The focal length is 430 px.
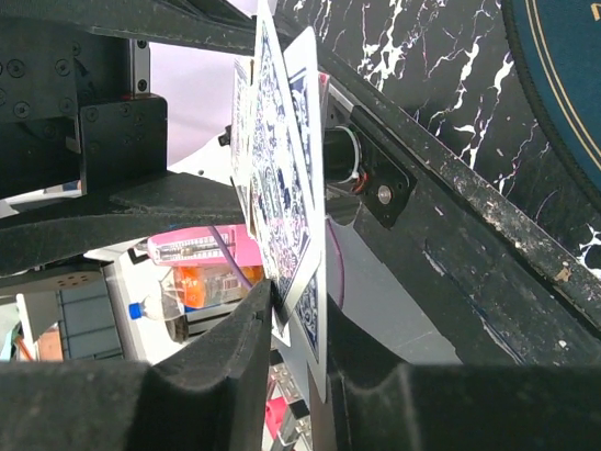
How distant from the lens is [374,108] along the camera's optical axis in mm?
467

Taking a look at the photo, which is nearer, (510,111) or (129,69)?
(129,69)

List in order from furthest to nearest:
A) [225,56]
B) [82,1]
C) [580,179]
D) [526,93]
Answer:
1. [225,56]
2. [526,93]
3. [580,179]
4. [82,1]

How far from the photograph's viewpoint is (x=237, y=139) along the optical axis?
0.626 ft

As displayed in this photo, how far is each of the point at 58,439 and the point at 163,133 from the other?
0.688ft

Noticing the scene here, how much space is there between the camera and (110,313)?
94.70 inches

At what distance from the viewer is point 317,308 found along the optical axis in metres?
0.099

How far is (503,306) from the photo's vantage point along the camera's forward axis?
36.4 centimetres

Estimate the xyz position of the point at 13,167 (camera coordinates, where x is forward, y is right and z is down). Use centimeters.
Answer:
(17.7, -12.1, -2.4)

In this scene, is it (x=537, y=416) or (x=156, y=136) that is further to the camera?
(x=156, y=136)

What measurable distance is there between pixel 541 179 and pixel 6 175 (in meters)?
0.330

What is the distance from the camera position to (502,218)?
353 mm

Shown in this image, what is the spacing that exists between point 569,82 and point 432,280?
8.37 inches

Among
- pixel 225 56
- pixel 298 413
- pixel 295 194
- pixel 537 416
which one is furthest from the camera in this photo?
pixel 298 413

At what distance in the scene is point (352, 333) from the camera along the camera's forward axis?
9.6 centimetres

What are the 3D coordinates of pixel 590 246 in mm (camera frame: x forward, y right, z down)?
(292, 197, 14)

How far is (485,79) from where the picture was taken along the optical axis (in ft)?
1.120

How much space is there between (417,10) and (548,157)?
182 mm

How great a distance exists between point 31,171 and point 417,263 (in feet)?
1.175

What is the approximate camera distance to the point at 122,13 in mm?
147

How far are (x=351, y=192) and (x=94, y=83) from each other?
0.361 metres

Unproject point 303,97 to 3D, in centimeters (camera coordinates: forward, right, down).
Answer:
(9.3, 0.1, -2.8)

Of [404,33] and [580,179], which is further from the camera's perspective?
[404,33]
